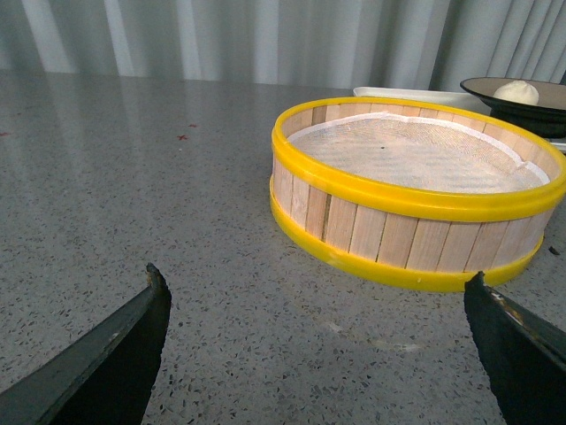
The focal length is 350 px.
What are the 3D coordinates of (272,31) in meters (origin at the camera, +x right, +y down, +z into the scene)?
(-0.019, -0.357, 0.674)

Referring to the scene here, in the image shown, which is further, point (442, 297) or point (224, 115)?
point (224, 115)

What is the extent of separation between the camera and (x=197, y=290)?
0.685 ft

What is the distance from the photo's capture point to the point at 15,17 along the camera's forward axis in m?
0.691

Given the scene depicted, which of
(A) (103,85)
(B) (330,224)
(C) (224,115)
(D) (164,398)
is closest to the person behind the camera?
(D) (164,398)

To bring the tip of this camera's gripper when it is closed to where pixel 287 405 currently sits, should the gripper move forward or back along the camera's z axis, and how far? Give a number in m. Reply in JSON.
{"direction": "forward", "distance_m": 0.050}

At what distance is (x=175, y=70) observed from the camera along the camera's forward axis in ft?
2.403

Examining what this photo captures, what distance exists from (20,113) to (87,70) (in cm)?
31.2

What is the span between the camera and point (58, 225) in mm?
260

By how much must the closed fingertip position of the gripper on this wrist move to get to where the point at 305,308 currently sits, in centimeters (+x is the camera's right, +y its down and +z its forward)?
(0.4, 3.0, 9.9)

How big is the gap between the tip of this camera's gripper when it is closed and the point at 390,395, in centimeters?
9.0

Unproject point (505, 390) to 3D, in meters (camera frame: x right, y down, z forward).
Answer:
(0.053, 0.041, 0.084)

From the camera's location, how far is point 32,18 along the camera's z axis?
675 millimetres

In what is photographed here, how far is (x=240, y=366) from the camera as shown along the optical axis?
6.59 inches

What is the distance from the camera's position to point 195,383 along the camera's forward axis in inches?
6.25

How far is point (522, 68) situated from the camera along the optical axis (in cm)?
68.3

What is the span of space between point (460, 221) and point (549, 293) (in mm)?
92

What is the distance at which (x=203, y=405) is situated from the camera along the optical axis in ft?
0.494

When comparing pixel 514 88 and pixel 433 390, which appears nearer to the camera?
pixel 433 390

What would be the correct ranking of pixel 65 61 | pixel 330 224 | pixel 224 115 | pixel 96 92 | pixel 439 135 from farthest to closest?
1. pixel 65 61
2. pixel 96 92
3. pixel 224 115
4. pixel 439 135
5. pixel 330 224

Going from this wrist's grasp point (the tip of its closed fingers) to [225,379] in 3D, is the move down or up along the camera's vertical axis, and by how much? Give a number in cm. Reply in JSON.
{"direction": "down", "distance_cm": 5.3}

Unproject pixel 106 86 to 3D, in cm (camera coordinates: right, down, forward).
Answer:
(-32.8, -24.5, 65.3)

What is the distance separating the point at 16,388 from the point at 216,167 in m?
0.308

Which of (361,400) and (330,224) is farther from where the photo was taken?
(330,224)

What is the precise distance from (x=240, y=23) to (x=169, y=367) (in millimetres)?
695

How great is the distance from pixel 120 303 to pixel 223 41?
646 mm

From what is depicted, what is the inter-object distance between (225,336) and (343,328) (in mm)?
63
